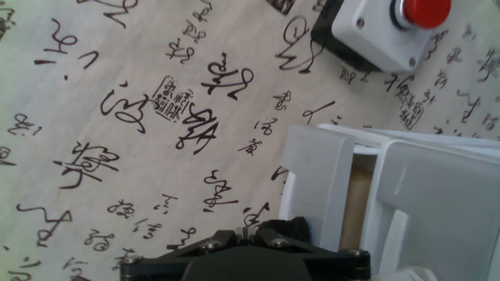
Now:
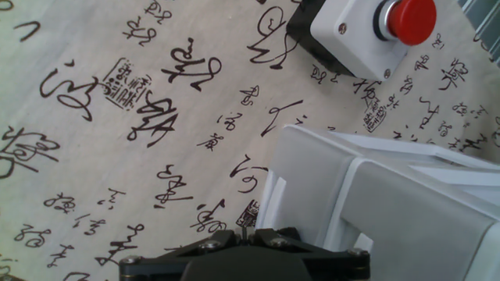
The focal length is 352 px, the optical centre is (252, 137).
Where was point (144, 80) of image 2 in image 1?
[186, 94]
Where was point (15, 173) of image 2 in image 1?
[83, 183]
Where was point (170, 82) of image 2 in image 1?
[209, 94]
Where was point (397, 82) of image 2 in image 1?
[430, 77]
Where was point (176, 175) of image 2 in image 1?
[221, 179]
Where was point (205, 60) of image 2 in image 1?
[238, 71]
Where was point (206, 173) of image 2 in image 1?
[249, 177]
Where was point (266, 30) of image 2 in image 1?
[292, 39]
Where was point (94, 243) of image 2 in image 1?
[152, 246]
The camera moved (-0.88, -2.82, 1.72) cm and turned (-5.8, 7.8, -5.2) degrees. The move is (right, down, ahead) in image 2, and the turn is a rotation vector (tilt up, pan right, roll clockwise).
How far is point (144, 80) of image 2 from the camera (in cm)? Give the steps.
Same point in image 1: (186, 94)
Lens distortion: small
With the camera's turn undone = (186, 94) rotated by (5.8, -7.8, 5.2) degrees = (139, 47)
Disparity in y = 47 - 80 = -33 px
Pixels from centre = 47 - 137 = -90 px
Depth = (focal length * move down - pixels from centre * move ahead) / disparity = (352 * (-2.82) - (-90) * 1.72) / (-33) = (-992.64 - (-154.8)) / (-33) = -837.84 / (-33) = 25.4 cm
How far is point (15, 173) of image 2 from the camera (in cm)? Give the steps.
Same point in image 1: (83, 183)
Lens distortion: small
With the camera's turn undone = (83, 183) rotated by (5.8, -7.8, 5.2) degrees = (19, 130)
Disparity in y = 130 - 173 = -43 px
Pixels from centre = 130 - 137 = -7 px
Depth = (focal length * move down - pixels from centre * move ahead) / disparity = (352 * (-2.82) - (-7) * 1.72) / (-43) = (-992.64 - (-12.04)) / (-43) = -980.6 / (-43) = 22.8 cm
